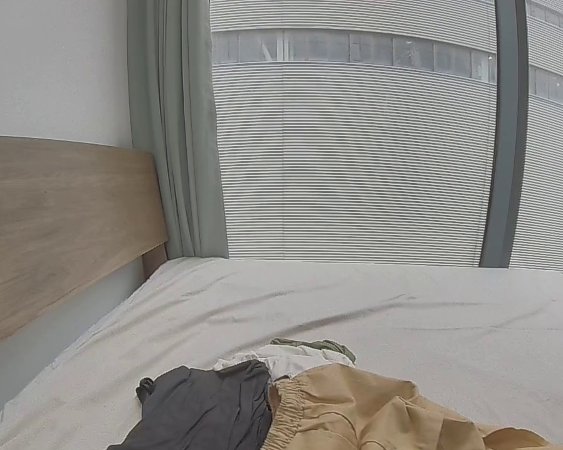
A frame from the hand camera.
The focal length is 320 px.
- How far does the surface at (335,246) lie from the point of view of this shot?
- ~5.1 feet
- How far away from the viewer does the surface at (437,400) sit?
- ~1.6 feet
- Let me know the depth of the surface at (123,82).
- ~4.2 feet
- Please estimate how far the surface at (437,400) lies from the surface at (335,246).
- ~3.6 feet
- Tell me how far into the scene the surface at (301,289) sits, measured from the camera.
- ~3.4 feet
